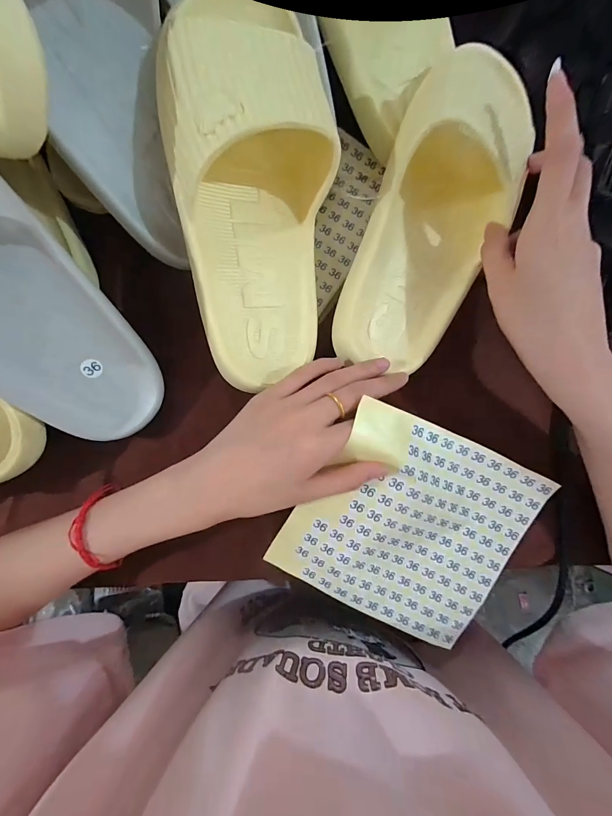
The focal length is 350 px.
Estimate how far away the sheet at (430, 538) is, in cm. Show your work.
Opposite edges: (296, 506), (481, 608)
Actual span ≈ 15.5 cm
Span in the image = sqrt((481 - 296)^2 + (608 - 506)^2) = 211 px
Depth = focal length * actual span / span in the image = 350 * 15.5 / 211 = 25.7 cm
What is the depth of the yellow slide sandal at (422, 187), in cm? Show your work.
Opposite edges: (501, 56), (391, 369)
Actual span ≈ 23.5 cm
Span in the image = sqrt((501 - 391)^2 + (369 - 56)^2) = 332 px
Depth = focal length * actual span / span in the image = 350 * 23.5 / 332 = 24.8 cm
